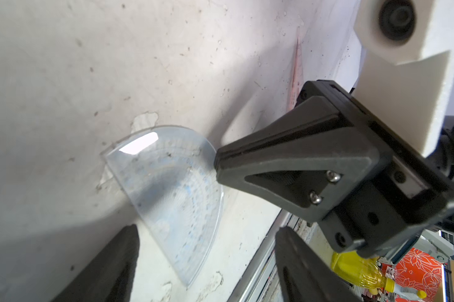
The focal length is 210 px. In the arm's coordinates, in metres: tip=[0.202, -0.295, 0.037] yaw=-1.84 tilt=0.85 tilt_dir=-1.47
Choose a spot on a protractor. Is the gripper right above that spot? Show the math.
Protractor: at (170, 194)
Going straight down, the gripper lands at: (173, 213)
Error right in the image: about -0.002 m
Error up in the image: about 0.012 m
Image right, in the arm's axes = (cos(yaw), sin(yaw)) = (cos(-1.84), sin(-1.84)) = (-0.266, -0.964)
Image up, in the arm's axes = (-sin(yaw), cos(yaw)) = (0.964, -0.266)
Move = error right * image right + error up * image up = -0.002 * (-0.266, -0.964) + 0.012 * (0.964, -0.266) = (0.012, -0.001) m
Target = tip + move = (0.202, -0.295) + (0.012, -0.001) = (0.214, -0.296) m
Distance to move = sqrt(0.012^2 + (-0.001)^2) = 0.012 m
Lined up (within 0.02 m)? 0.012 < 0.02, so yes
